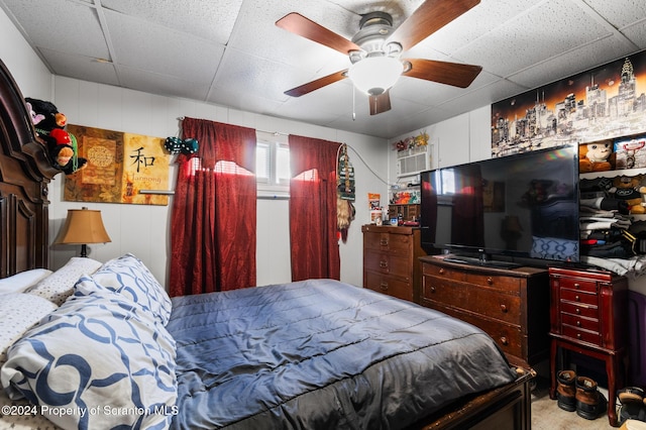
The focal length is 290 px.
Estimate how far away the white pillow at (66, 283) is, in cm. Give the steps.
Edge pixels: (28, 292), (102, 264)
Real size ≈ 34.3 cm
Apparent size = √((102 - 28)² + (292 - 264)²) = 79 px
Distance from the camera = focal length × real size / apparent size = 290 × 34.3 / 79 = 125.9 cm
